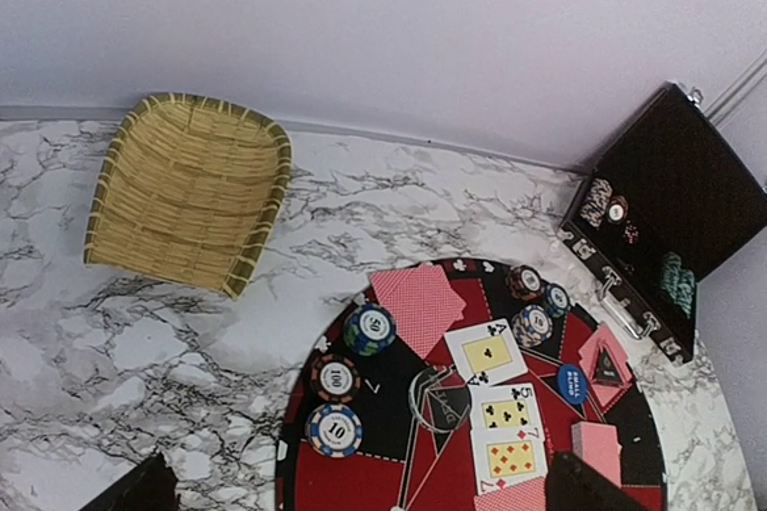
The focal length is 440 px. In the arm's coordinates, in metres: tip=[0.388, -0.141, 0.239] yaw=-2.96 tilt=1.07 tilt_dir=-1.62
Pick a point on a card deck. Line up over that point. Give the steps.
Card deck: at (485, 351)
Going straight down, the gripper lands at: (234, 503)
Offset right in the image ≈ 0.229 m
Offset up in the image ≈ 0.149 m
Image right, in the arm's axes = (cos(yaw), sin(yaw)) = (cos(-2.96), sin(-2.96)) = (-0.984, -0.181)
Image up, in the arm's axes = (-sin(yaw), cos(yaw)) = (0.181, -0.984)
Move = offset right · image right + offset up · image up = 0.229 · (-0.984, -0.181) + 0.149 · (0.181, -0.984) = (-0.198, -0.188) m
Target = tip + move = (0.388, -0.141) + (-0.198, -0.188) = (0.190, -0.329) m
Length of the move = √((-0.198)² + (-0.188)²) = 0.273 m
Lined up before moving (within 0.02 m)? 0.273 ≥ 0.02, so no
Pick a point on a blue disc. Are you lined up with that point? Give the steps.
Blue disc: at (573, 384)
Going straight down, the gripper lands at: (234, 503)
Offset right in the image ≈ 0.348 m
Offset up in the image ≈ 0.118 m
Image right, in the arm's axes = (cos(yaw), sin(yaw)) = (cos(-2.96), sin(-2.96)) = (-0.984, -0.181)
Image up, in the arm's axes = (-sin(yaw), cos(yaw)) = (0.181, -0.984)
Move = offset right · image right + offset up · image up = 0.348 · (-0.984, -0.181) + 0.118 · (0.181, -0.984) = (-0.321, -0.179) m
Target = tip + move = (0.388, -0.141) + (-0.321, -0.179) = (0.067, -0.320) m
Length of the move = √((-0.321)² + (-0.179)²) = 0.368 m
Lined up (within 0.02 m)? 0.368 ≥ 0.02, so no
